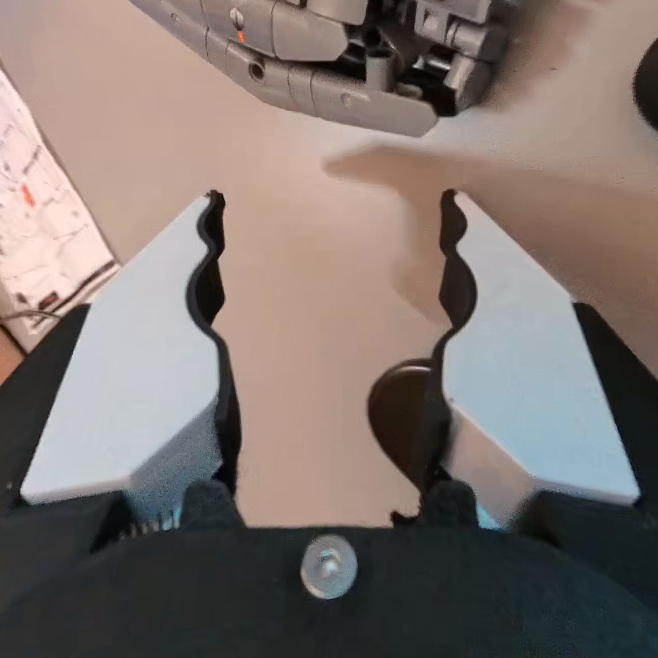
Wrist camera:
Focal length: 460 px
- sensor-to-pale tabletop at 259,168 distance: 180 mm
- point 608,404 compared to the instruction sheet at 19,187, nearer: point 608,404
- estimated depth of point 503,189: 137 mm
